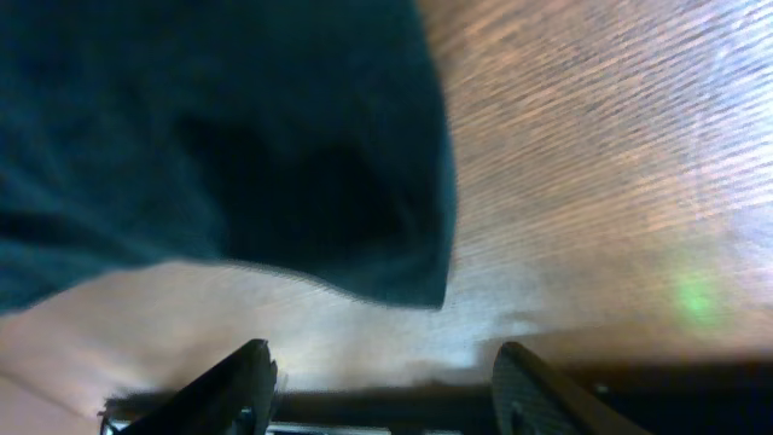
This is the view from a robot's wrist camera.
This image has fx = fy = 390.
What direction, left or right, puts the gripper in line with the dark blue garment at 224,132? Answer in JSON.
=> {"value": "left"}
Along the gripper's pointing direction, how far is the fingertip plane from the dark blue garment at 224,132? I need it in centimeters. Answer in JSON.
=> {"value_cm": 4.4}
